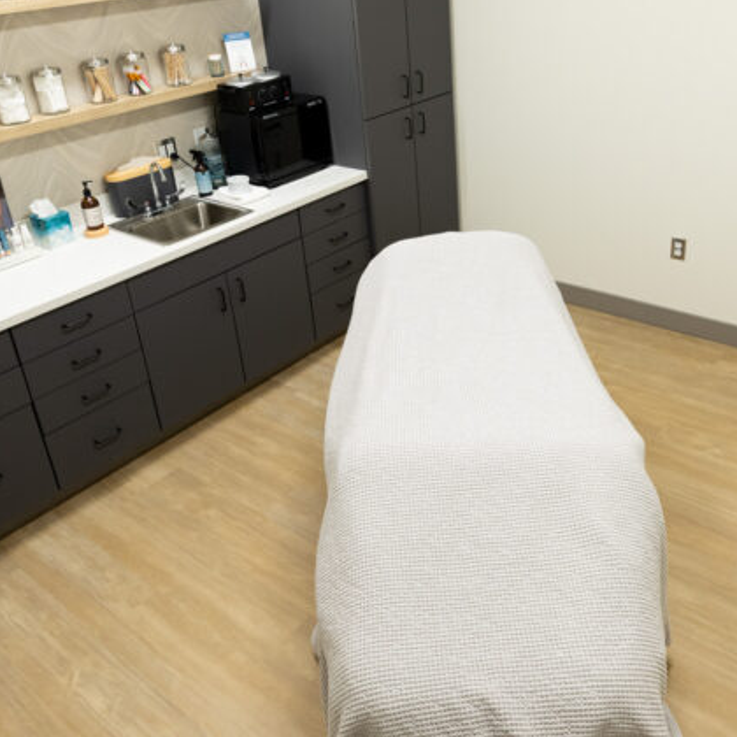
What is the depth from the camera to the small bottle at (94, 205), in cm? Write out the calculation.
Opposite edges: (87, 180), (96, 235)
Real size across the line of sight: about 23.0 cm
Size in the image = sqrt((96 - 87)^2 + (235 - 180)^2) = 56 px
Focal length: about 750 px
Distance from the camera = focal length * real size / size in the image = 750 * 23.0 / 56 = 308.0 cm
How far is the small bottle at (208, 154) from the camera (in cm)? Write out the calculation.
Opposite edges: (200, 127), (225, 184)
Real size across the line of sight: about 29.7 cm
Size in the image = sqrt((225 - 200)^2 + (184 - 127)^2) = 62 px
Distance from the camera = focal length * real size / size in the image = 750 * 29.7 / 62 = 359.3 cm
